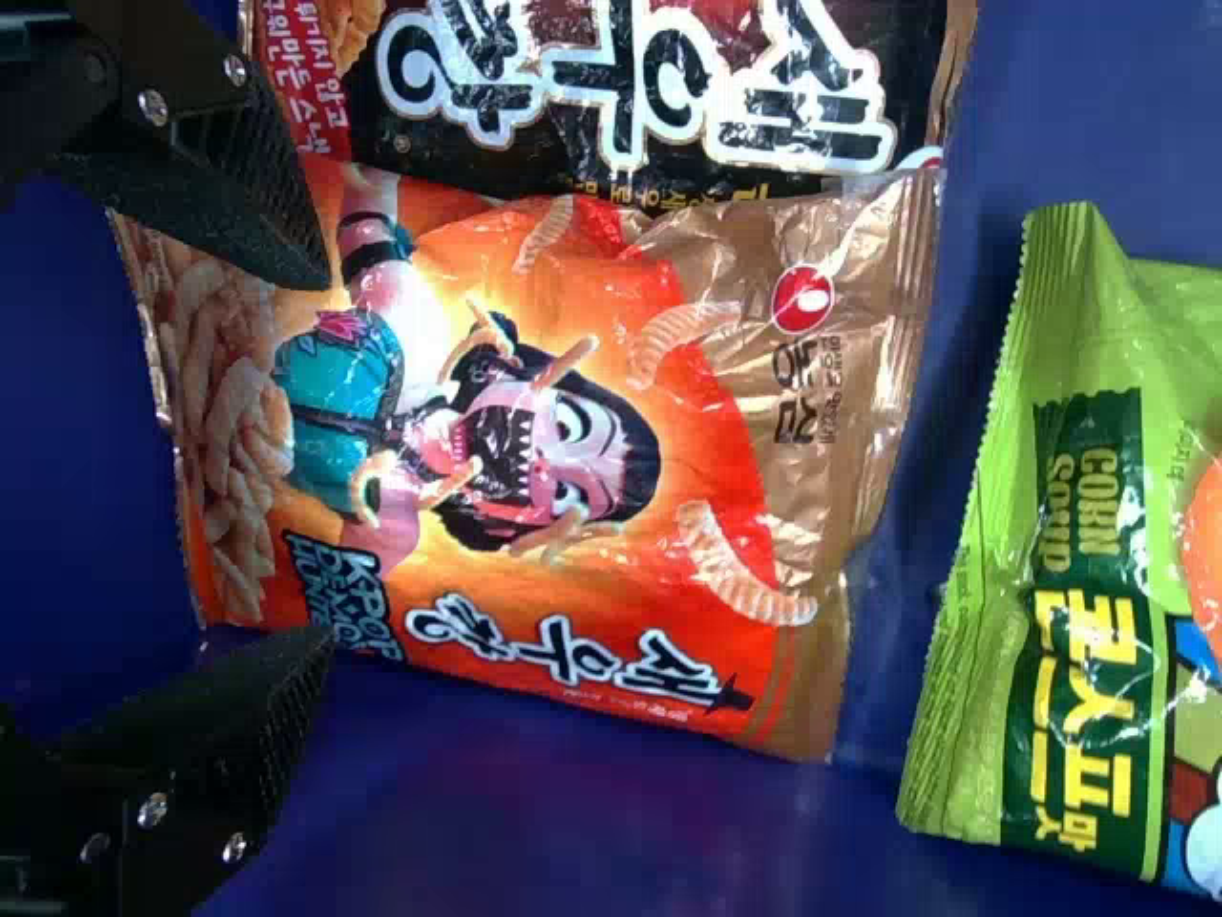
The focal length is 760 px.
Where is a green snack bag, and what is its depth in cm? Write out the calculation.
Pixel: (1087, 574)
Edges: (1056, 853), (1181, 265)
Span in pixels = √((1181 - 1056)² + (853 - 265)²) = 601 px
True span ≈ 14.8 cm
Depth = focal length · true span / span in pixels = 760 · 14.8 / 601 = 18.7 cm
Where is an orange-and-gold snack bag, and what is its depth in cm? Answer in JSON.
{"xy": [552, 461], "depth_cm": 19.0}
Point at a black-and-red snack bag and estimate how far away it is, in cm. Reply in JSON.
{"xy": [650, 86], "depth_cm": 18.2}
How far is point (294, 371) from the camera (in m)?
0.20
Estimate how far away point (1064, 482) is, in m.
0.18
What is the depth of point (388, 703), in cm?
23.8
